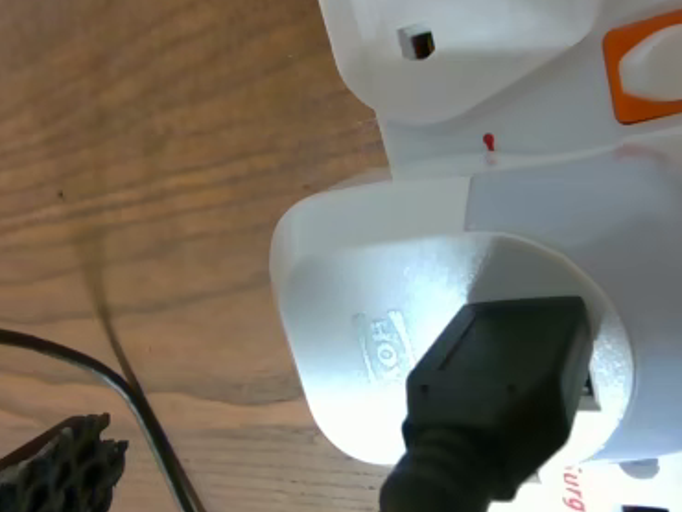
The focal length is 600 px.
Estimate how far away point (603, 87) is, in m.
0.10
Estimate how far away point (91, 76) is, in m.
0.17
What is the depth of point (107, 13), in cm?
16.6
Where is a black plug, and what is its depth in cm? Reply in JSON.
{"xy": [500, 376], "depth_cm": 5.8}
